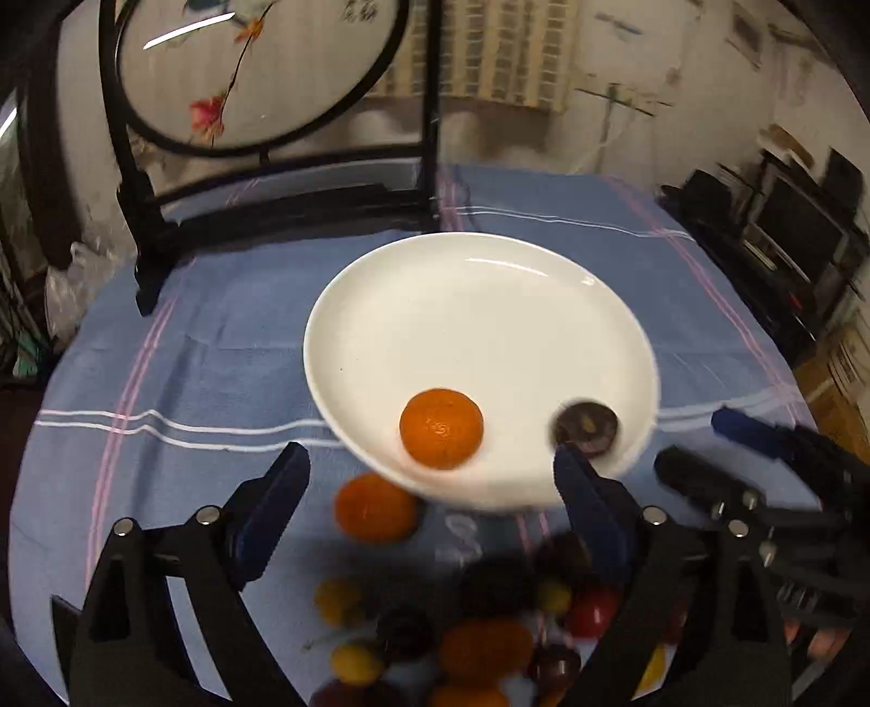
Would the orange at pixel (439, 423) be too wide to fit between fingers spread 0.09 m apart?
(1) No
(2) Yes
1
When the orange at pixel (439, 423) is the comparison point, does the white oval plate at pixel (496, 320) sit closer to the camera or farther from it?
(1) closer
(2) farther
2
